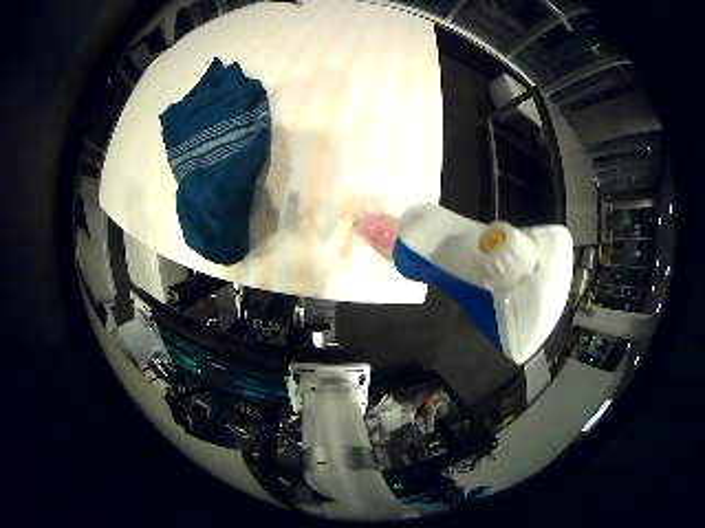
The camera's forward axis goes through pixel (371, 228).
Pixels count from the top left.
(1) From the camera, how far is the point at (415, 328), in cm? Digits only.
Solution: 102.3
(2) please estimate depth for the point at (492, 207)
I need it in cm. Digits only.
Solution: 100.2
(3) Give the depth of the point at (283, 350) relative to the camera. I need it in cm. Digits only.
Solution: 22.2
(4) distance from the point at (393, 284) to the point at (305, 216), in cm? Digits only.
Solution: 19.9
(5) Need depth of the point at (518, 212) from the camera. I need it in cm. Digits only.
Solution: 117.1
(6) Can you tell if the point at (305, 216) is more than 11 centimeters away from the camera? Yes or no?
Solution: yes
